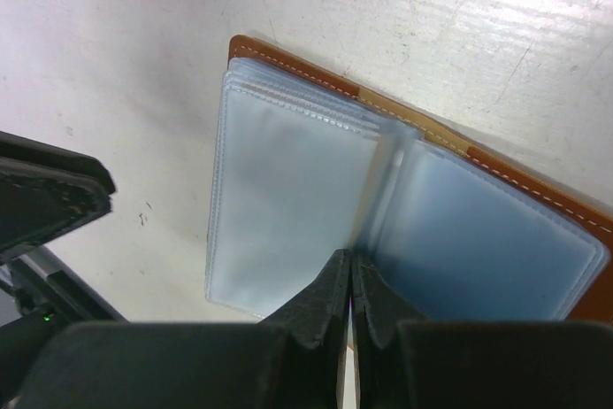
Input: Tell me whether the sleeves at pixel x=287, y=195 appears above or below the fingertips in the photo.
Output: above
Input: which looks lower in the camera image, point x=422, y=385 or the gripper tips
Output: point x=422, y=385
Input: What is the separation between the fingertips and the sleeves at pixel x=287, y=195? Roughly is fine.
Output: ~0.03 meters
